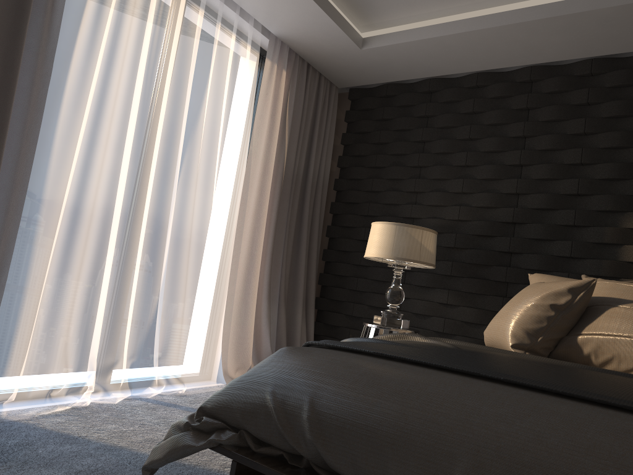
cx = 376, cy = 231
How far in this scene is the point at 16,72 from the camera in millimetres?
2265

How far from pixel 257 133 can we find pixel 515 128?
1.79m

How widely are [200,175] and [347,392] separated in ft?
7.58

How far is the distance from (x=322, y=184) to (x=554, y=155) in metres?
1.88

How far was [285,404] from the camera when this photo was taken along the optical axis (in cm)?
160

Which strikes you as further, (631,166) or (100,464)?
(631,166)

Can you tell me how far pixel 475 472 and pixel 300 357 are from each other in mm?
730

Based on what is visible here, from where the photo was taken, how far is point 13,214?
234cm

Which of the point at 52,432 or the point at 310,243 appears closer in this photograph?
the point at 52,432

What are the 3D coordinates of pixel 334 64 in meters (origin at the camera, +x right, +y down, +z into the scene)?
(-0.32, -1.30, 4.24)

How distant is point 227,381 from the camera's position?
3676mm

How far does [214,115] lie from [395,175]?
56.3 inches

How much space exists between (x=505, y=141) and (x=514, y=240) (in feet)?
2.29

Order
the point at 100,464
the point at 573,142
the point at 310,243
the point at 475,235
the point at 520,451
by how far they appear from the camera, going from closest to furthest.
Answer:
the point at 520,451
the point at 100,464
the point at 573,142
the point at 475,235
the point at 310,243

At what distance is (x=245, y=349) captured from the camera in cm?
378

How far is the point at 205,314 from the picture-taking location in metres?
3.59

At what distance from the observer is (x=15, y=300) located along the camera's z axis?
2.45 meters

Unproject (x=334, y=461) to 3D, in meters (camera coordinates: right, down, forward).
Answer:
(-0.11, 0.61, 1.45)

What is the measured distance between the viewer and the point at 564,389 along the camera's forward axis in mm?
1434

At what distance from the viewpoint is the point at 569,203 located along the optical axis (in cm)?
345

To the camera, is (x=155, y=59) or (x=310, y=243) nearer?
(x=155, y=59)

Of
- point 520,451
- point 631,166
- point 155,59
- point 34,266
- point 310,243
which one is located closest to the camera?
point 520,451

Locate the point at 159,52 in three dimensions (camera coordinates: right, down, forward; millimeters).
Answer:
(-1205, -998, 3021)
